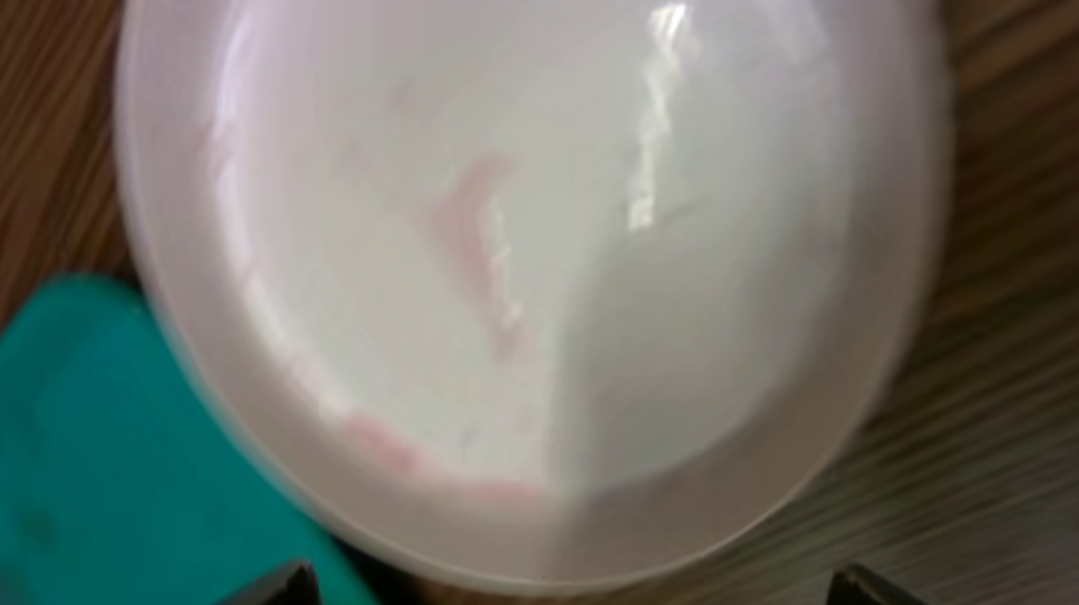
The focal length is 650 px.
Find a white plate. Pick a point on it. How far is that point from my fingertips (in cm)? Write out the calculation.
Where the fingertips would meet: pixel (568, 596), depth ≈ 9.5 cm
White plate: pixel (532, 229), depth ≈ 15.8 cm
Ahead = object depth - fingertip depth = 15.8 - 9.5 = 6.3 cm
Right of the fingertips ≈ -0.9 cm
Down from the fingertips ≈ -6.6 cm
Total distance = √(ahead² + right² + down²) = √(6.3² + (-0.9)² + (-6.6)²) = 9.2 cm
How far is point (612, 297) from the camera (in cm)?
15.8
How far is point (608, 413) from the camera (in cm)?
17.0
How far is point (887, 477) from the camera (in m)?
0.153
